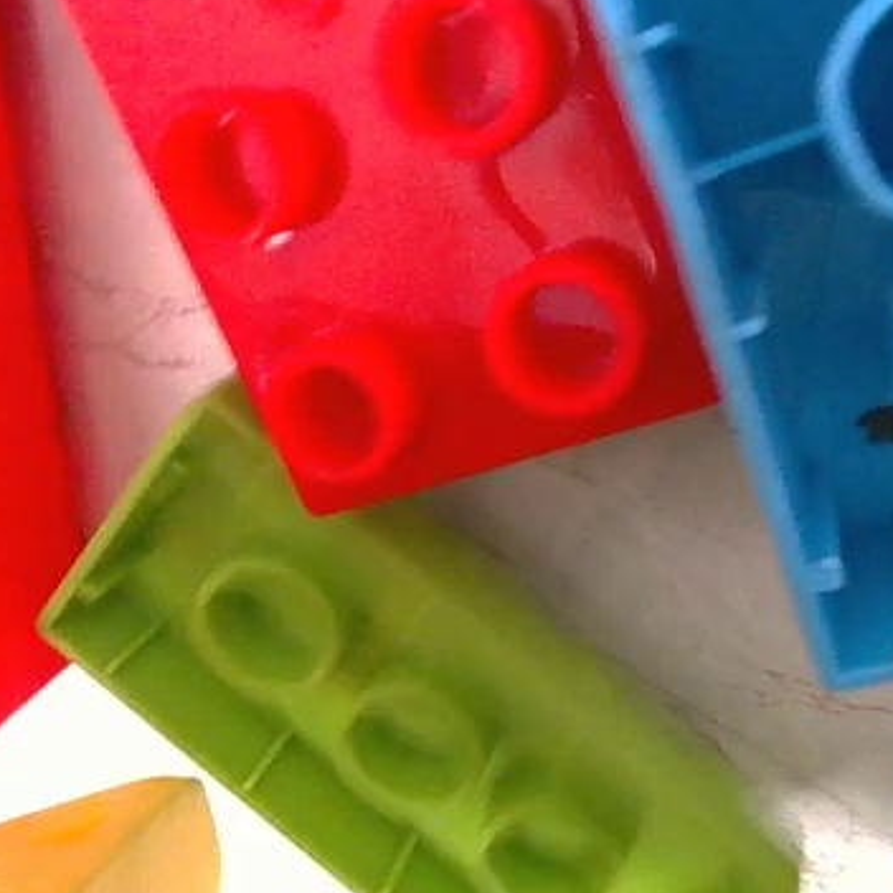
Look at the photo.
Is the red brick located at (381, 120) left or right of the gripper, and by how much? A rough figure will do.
left 1 cm
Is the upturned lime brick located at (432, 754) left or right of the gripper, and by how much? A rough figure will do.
left 1 cm
